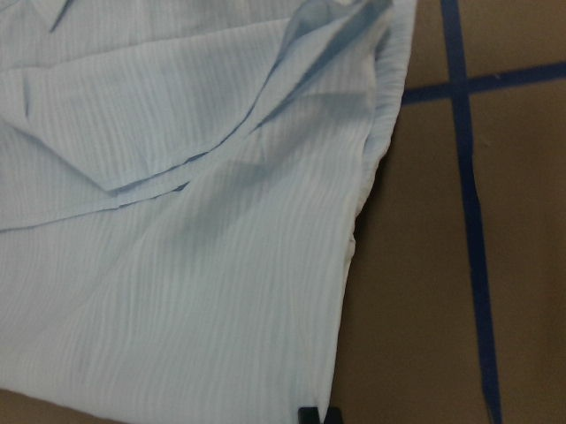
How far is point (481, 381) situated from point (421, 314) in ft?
0.175

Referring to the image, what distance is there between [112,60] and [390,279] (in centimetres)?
24.8

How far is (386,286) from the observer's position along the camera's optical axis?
26.3 cm

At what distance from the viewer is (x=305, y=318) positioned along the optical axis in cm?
20.1

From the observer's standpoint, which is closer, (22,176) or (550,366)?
(550,366)

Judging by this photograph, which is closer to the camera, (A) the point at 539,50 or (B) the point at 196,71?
(A) the point at 539,50

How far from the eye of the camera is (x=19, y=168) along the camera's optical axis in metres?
0.319

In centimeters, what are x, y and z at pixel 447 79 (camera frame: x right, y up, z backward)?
(10.0, 8.0, -25.0)

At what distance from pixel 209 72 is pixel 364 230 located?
14.7cm

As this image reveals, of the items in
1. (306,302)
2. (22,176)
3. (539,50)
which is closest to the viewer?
(306,302)

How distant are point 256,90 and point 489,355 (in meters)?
0.220

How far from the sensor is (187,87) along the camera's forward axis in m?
0.280

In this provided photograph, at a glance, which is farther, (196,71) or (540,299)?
(196,71)

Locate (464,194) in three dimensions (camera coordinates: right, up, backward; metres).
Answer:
(0.110, 0.010, -0.250)

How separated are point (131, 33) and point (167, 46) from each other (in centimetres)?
3.5

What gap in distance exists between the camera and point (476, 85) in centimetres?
24.6

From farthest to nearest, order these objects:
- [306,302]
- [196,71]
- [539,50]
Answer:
[196,71] → [539,50] → [306,302]

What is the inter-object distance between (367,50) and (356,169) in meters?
0.071

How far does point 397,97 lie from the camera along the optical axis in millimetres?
244

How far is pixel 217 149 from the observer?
0.895 feet

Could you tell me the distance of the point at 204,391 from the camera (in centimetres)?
21.9

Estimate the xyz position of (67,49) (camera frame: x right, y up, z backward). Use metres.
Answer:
(-0.163, 0.122, -0.308)

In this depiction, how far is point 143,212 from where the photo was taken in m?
0.290
